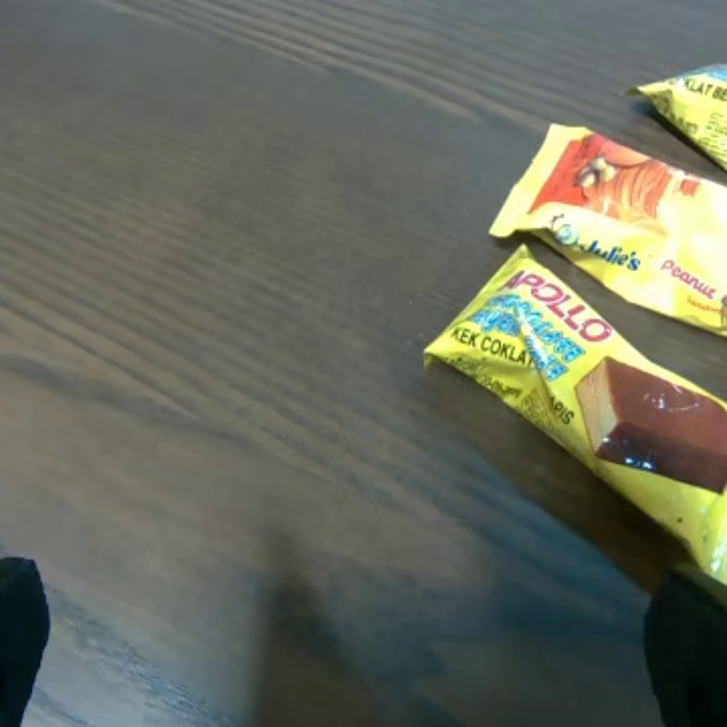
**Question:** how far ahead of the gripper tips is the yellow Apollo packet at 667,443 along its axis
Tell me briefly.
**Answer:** The yellow Apollo packet at 667,443 is 84 mm ahead.

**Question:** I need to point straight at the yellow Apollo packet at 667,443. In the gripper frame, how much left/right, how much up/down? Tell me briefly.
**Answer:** It's 92 mm right and 28 mm down.

